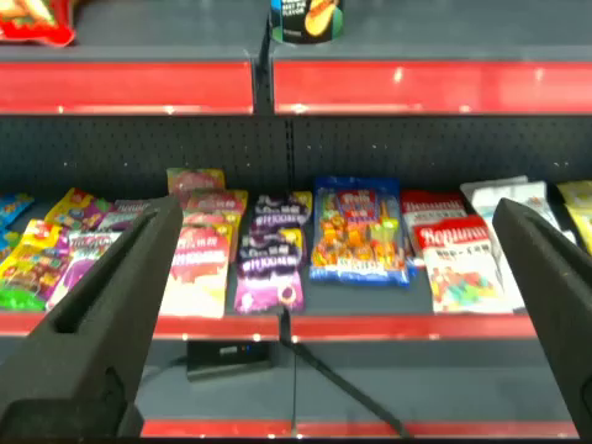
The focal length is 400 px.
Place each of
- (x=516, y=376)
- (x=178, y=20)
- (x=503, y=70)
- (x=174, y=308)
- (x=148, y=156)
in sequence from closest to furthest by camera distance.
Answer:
(x=503, y=70) → (x=178, y=20) → (x=174, y=308) → (x=148, y=156) → (x=516, y=376)

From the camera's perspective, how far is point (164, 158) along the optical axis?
77.4 centimetres

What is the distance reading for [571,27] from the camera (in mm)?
362

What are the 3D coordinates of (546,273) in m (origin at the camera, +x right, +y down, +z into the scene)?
(0.062, 0.013, 0.098)

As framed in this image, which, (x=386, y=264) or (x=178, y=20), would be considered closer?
(x=178, y=20)

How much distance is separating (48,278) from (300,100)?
58.0 centimetres

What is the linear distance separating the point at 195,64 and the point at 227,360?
0.75 metres

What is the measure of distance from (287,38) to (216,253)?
0.40 meters

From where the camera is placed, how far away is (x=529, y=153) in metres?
0.75

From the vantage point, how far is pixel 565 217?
734 millimetres

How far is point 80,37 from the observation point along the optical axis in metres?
0.37

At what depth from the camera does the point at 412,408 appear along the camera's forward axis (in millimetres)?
897

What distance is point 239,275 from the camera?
660mm

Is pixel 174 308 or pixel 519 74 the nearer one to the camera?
pixel 519 74

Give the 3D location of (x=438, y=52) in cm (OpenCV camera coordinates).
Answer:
(11.5, -13.7, 32.7)

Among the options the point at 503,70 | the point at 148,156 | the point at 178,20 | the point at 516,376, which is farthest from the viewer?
the point at 516,376

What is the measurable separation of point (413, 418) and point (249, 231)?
564 mm

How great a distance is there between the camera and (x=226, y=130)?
72.5 cm

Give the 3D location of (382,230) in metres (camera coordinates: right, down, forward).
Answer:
(0.149, 0.015, 0.691)

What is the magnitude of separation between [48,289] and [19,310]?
0.181ft

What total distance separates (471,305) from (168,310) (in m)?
0.47

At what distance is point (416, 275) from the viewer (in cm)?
65.9
